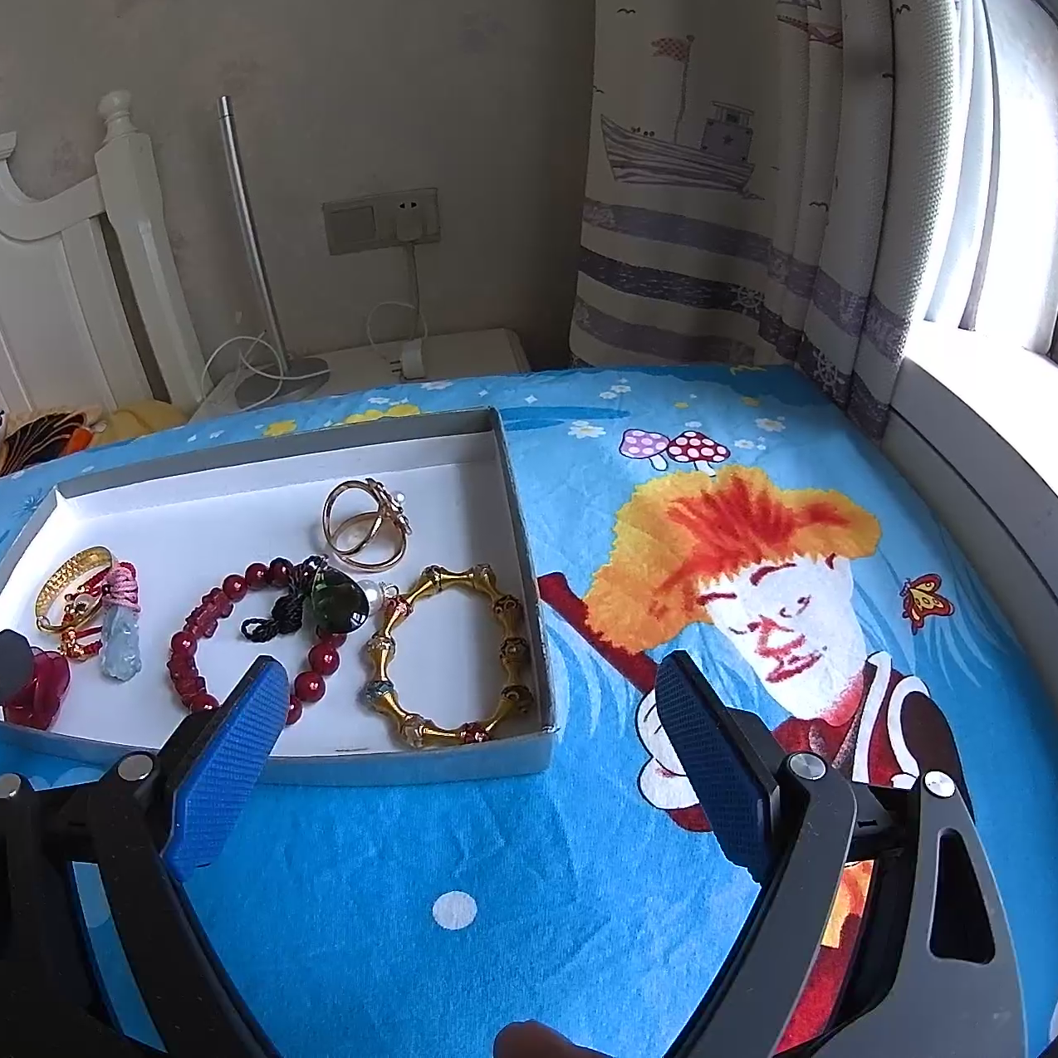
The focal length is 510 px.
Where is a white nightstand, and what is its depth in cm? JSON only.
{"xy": [463, 355], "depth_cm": 72.4}
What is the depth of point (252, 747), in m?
0.090
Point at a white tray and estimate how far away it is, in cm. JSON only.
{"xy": [191, 520], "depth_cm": 25.7}
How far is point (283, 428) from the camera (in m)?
0.307
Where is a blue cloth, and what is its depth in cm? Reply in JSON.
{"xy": [335, 906], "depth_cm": 11.8}
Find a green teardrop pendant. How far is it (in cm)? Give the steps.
Position in the image: (339, 606)
Endpoints: (321, 627), (351, 579)
Size in the image = √((351 - 321)² + (627 - 579)²) = 57 px
Actual size ≈ 2.1 cm
Depth = focal length × actual size / size in the image = 510 × 2.1 / 57 = 18.8 cm
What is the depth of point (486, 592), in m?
0.199
